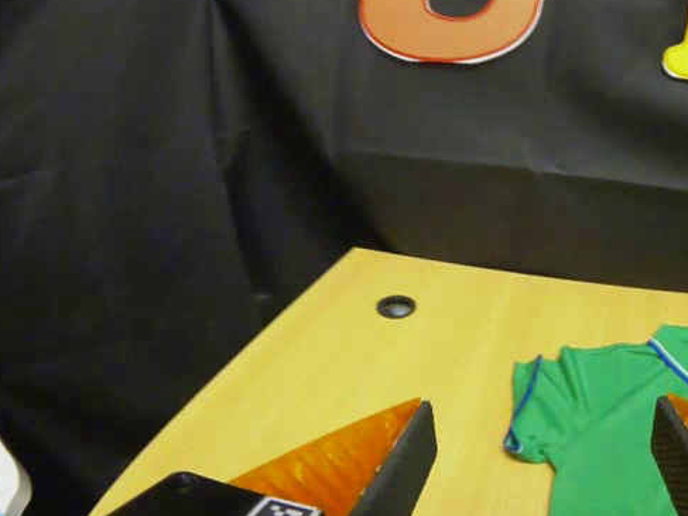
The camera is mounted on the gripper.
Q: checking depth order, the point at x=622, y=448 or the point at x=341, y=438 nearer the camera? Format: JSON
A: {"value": "point at x=341, y=438"}
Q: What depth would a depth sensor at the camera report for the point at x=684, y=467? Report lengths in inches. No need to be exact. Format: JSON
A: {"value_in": 3}
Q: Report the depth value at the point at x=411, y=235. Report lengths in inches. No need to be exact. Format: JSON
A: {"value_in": 28}
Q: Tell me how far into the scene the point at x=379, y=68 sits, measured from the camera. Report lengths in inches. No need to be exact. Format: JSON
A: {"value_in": 24}
